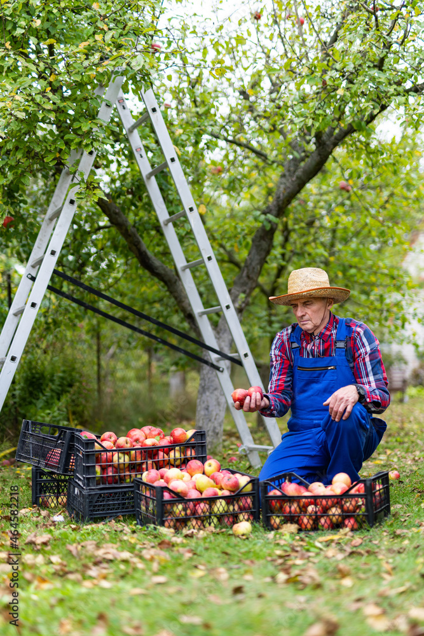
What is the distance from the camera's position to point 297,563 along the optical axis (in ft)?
7.84

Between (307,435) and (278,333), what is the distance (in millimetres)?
699

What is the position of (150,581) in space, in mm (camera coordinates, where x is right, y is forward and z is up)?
(-235, 2201, -1005)

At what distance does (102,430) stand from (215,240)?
2863 millimetres

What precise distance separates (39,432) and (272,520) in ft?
5.74

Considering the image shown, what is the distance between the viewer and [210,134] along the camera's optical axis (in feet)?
19.3

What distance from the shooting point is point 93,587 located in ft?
7.06

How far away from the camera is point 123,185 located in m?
5.98

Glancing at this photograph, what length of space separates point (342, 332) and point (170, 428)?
5206 millimetres

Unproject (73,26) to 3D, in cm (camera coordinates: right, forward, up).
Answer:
(-111, 461, 233)

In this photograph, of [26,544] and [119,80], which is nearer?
[26,544]

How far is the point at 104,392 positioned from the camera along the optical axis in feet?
26.3

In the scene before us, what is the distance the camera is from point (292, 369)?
12.3 feet

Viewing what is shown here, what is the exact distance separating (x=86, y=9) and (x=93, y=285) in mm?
3044

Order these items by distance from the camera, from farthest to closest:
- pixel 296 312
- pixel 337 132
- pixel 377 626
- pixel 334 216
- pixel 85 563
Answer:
1. pixel 334 216
2. pixel 337 132
3. pixel 296 312
4. pixel 85 563
5. pixel 377 626

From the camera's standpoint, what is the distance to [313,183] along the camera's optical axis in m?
8.13

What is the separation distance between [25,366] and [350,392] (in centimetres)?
500

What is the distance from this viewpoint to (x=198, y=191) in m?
6.24

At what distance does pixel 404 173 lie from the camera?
297 inches

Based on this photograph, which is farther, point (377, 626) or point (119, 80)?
point (119, 80)

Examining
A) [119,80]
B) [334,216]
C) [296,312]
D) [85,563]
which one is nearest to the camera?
[85,563]

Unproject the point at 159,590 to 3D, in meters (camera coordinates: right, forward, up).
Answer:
(-0.19, 2.10, -0.99)

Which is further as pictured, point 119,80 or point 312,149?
point 312,149
